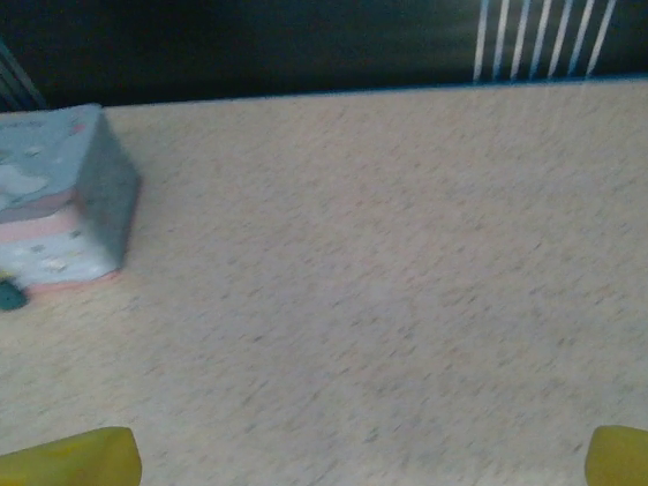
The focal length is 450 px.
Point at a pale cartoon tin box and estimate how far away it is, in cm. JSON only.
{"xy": [61, 181], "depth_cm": 31.0}
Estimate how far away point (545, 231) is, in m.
0.33
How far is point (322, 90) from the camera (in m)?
0.49
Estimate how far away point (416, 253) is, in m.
0.34
